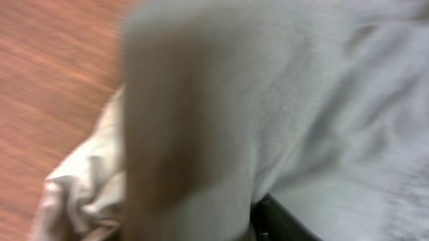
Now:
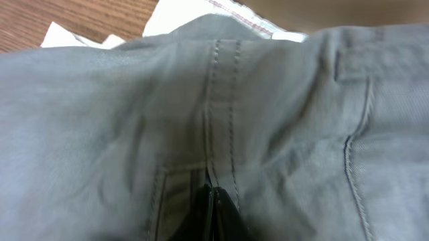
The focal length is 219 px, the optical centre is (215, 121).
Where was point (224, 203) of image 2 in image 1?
on the gripper
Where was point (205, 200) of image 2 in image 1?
on the gripper
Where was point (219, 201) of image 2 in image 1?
on the gripper
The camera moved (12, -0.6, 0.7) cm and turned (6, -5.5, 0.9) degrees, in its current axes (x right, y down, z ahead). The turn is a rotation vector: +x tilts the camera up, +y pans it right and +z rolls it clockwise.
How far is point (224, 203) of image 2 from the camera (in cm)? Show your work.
In image 1: it moves with the camera, so can't triangulate
Depth by eye ≈ 7.6 cm
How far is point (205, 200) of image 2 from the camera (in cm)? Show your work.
In image 1: it moves with the camera, so can't triangulate
Depth by eye ≈ 7.8 cm
